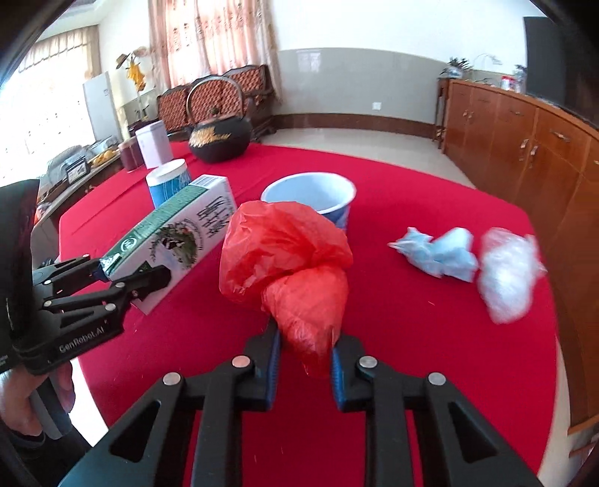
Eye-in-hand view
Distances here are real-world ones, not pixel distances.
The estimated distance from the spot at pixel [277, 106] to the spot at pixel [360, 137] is 102.6 centimeters.
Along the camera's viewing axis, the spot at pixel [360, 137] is 203.6 centimeters out.
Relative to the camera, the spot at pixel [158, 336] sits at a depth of 16.0 centimeters.
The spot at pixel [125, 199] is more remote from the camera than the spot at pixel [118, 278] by 25.9 centimeters.
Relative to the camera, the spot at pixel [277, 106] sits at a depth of 219.3 centimeters.
